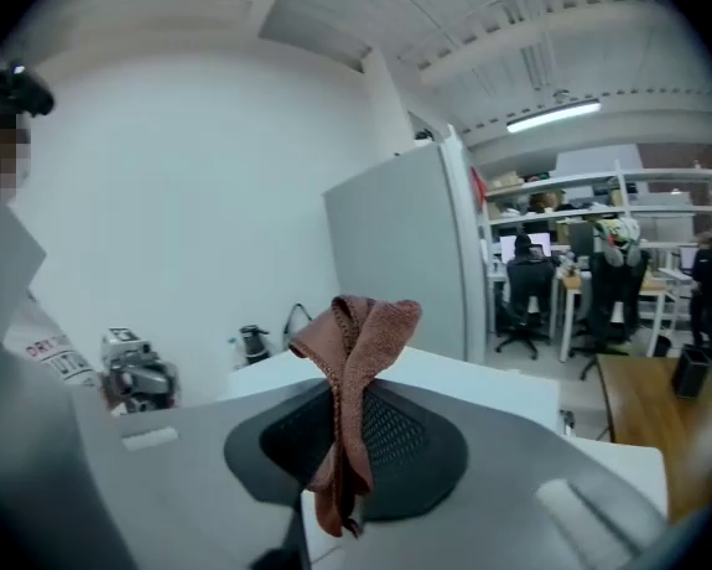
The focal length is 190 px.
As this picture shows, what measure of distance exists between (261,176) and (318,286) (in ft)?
1.875

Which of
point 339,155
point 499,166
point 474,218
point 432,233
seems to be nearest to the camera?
point 474,218

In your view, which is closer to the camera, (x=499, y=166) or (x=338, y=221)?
(x=338, y=221)

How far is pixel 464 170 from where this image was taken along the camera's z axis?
41.0 centimetres

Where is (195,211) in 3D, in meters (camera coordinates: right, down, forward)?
(-0.617, -0.284, 0.560)

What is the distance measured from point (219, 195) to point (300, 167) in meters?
0.403

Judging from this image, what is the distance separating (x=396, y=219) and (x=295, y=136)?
73.2cm

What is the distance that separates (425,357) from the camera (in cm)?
29.2

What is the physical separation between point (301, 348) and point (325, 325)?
18 millimetres

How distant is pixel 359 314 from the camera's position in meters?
0.103

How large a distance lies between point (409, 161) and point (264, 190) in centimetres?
60.4

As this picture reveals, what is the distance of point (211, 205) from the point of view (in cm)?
59.6

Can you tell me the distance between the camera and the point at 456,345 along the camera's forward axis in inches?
21.30

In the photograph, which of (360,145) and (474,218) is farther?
(360,145)

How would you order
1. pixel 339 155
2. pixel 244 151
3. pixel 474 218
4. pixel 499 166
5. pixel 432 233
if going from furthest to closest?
1. pixel 499 166
2. pixel 339 155
3. pixel 244 151
4. pixel 432 233
5. pixel 474 218

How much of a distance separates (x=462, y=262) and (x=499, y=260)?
7.851 feet

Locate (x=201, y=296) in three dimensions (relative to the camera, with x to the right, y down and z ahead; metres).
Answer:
(-0.583, 0.044, 0.587)

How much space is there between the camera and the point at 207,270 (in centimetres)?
60.1

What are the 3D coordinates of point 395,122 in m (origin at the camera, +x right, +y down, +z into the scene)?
(0.273, -1.124, 1.040)

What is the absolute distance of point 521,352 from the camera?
1.562 m

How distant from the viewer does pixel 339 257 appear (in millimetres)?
777

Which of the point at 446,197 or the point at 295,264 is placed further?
the point at 295,264

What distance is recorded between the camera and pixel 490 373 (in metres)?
0.211
